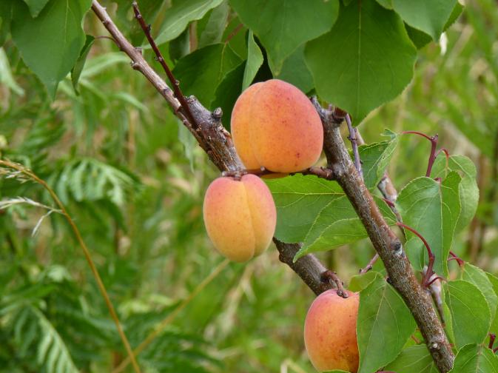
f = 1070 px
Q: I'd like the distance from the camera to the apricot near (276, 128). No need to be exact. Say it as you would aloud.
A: forty-eight centimetres
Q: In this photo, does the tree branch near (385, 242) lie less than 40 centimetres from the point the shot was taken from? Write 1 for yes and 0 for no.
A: 0
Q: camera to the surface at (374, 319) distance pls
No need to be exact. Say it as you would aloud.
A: fifty-three centimetres
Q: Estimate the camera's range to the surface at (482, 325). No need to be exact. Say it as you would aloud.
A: fifty-three centimetres
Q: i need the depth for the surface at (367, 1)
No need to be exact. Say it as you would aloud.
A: forty-eight centimetres
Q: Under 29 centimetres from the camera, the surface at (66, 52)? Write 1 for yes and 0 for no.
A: 0
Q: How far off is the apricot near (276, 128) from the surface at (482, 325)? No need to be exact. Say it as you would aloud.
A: fifteen centimetres
